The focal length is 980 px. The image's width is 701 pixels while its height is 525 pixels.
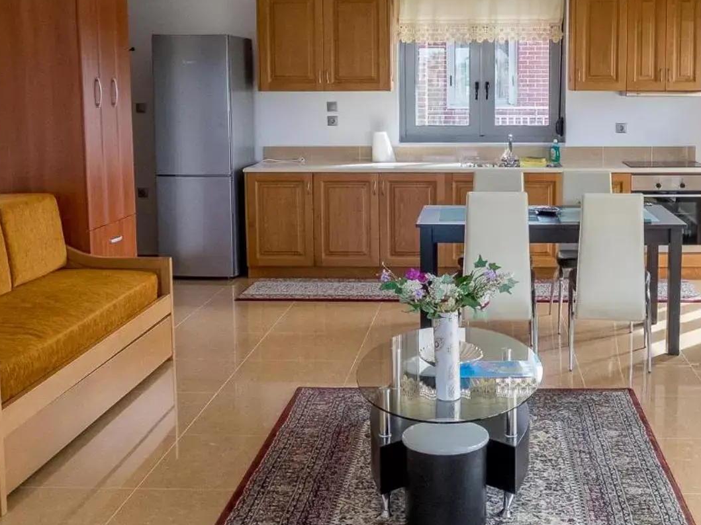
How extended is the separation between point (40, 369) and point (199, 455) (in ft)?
2.26

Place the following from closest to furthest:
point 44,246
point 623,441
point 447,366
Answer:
point 447,366
point 623,441
point 44,246

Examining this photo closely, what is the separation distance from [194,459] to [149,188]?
3.99 m

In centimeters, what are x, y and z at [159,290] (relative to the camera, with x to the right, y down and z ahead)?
(-97, 14, 517)

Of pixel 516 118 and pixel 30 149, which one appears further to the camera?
pixel 516 118

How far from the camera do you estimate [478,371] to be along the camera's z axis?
3.49 m

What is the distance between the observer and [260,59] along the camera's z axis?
7279mm

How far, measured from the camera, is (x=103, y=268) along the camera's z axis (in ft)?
17.4

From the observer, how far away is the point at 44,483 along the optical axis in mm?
3811

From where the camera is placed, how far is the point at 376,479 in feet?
11.1

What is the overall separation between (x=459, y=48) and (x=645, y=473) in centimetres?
460

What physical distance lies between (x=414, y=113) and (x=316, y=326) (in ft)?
7.91

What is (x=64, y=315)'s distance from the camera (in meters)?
4.26

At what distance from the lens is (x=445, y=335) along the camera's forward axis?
3.31m

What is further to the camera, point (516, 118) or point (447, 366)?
point (516, 118)

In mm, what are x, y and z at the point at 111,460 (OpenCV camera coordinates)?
(-922, 768, 3998)

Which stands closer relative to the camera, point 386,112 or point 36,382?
point 36,382

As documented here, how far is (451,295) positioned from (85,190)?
110 inches

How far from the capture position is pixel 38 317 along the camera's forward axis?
4.18 m

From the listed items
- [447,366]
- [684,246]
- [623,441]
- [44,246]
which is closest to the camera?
[447,366]

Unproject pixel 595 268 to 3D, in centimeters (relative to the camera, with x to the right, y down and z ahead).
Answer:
(121, 3, 476)

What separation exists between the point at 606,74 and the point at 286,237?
2.64m

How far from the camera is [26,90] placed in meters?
5.38
